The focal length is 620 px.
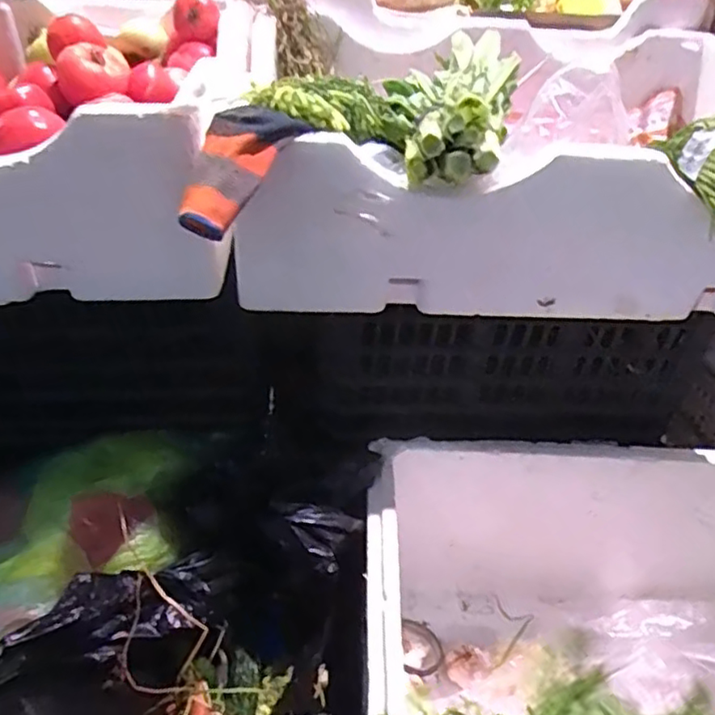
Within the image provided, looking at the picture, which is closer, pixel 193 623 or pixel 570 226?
pixel 570 226

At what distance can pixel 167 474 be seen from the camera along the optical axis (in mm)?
718

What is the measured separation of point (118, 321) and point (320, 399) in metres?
0.246

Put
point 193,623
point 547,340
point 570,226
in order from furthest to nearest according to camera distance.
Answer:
point 547,340 → point 193,623 → point 570,226

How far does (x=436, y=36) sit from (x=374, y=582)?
66.1 cm

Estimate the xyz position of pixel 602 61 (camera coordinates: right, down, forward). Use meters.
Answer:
(0.312, -0.376, 0.787)

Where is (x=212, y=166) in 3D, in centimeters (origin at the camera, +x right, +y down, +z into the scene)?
(-10.1, -13.3, 43.1)

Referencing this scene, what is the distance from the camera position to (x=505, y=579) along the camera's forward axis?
2.901 ft

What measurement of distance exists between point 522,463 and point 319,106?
491mm

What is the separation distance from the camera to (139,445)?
73.4cm

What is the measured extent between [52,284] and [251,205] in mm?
217

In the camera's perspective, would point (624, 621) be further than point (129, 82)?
Yes

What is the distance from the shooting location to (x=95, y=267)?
53.0cm

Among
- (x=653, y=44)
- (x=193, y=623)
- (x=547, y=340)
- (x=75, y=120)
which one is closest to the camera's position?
(x=75, y=120)

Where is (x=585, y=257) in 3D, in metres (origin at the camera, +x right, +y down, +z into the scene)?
(0.195, -0.086, 0.531)

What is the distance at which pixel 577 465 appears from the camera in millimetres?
763

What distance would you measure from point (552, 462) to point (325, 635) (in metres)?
0.337

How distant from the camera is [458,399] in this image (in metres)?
0.750

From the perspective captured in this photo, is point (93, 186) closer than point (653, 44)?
Yes

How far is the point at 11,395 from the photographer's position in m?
0.772

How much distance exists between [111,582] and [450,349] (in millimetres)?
416

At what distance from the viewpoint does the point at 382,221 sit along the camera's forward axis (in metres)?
0.499

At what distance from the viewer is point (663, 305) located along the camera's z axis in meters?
0.567
